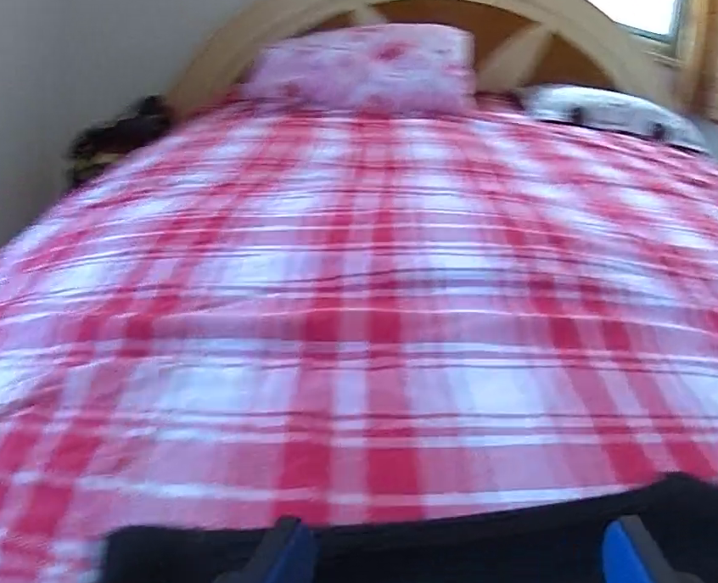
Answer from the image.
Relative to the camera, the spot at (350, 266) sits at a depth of 16.7in.
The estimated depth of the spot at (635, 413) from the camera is 10.6in.
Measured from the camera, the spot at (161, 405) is 10.7in away.
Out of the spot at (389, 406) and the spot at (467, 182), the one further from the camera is the spot at (467, 182).
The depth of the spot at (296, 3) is 61.0in.
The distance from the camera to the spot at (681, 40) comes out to 62.9in.
